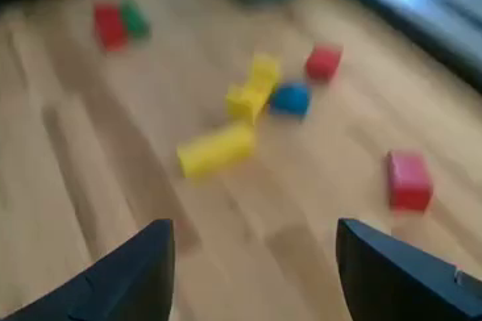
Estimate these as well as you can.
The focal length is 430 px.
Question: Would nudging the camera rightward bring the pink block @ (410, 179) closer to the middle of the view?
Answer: yes

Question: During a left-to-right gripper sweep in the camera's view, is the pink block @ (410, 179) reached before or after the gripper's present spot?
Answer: after

